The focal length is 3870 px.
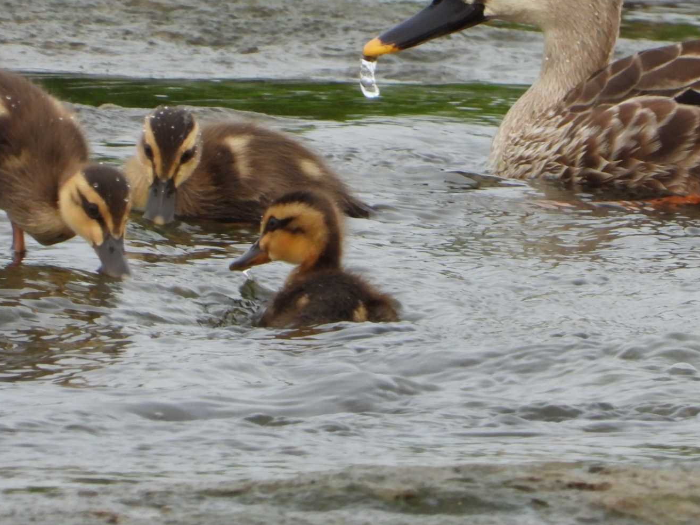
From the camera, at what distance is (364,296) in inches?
426

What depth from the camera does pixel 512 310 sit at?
36.7 ft

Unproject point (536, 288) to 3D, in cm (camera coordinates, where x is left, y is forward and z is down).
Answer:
(-57, 1179, 8)

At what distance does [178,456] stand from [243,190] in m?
6.27

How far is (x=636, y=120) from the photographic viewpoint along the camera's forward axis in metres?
15.3

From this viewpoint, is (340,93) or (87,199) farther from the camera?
(340,93)

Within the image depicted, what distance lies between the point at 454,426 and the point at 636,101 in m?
6.78

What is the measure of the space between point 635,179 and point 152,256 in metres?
2.86

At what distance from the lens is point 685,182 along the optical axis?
1500cm

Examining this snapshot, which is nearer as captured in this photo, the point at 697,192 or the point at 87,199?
the point at 87,199

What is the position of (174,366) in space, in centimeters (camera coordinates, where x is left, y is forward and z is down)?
(44, 974, 26)

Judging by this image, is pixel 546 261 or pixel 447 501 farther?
pixel 546 261

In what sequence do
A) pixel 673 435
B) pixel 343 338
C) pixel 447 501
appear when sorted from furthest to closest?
pixel 343 338 → pixel 673 435 → pixel 447 501

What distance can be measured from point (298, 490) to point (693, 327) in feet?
11.9

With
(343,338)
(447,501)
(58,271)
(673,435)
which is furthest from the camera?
(58,271)

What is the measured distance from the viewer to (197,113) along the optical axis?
1730 cm

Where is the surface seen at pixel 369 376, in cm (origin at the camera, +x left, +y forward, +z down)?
(-5, 946, 28)

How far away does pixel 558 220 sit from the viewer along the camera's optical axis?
1422 cm

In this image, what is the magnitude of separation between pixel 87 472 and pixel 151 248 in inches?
220

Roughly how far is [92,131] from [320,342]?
6.69m

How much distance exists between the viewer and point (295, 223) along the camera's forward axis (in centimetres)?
1187

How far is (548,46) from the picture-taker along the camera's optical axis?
56.5ft

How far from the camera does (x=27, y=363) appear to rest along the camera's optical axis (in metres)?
9.70
